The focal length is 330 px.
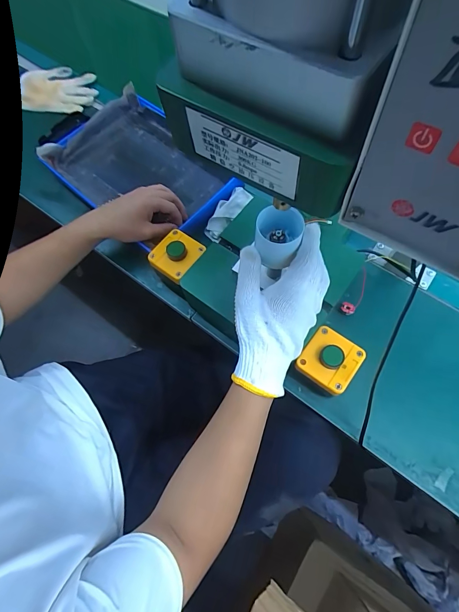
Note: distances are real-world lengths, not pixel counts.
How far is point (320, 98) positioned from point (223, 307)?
0.309m

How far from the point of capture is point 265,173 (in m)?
0.199

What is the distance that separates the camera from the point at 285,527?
104.9cm

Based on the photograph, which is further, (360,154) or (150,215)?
(150,215)

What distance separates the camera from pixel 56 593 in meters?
0.236

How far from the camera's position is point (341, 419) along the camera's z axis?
44.8cm

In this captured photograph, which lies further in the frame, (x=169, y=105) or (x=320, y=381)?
(x=320, y=381)

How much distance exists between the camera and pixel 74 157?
65.6 centimetres

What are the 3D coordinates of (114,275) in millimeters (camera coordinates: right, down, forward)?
(-497, -133, 1437)

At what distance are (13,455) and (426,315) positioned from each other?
55.5 cm

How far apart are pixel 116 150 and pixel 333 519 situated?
1128mm

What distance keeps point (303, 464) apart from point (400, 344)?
0.718ft

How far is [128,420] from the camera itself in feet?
1.682

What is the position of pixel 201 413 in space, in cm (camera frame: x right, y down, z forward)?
(-4.9, 18.7, 57.7)

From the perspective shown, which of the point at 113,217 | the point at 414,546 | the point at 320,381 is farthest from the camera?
the point at 414,546

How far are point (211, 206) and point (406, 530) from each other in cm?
110.0

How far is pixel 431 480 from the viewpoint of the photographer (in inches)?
16.22

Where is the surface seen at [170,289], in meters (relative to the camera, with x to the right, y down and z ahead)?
(-0.095, -0.027, 0.538)

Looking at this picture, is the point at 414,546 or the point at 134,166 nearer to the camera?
the point at 134,166

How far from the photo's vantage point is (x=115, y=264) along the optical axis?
0.565 m

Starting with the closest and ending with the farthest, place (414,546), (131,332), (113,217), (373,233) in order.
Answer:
(373,233) < (113,217) < (414,546) < (131,332)

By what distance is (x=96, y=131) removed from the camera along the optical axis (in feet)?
2.196

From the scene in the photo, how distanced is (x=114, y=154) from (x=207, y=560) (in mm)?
674
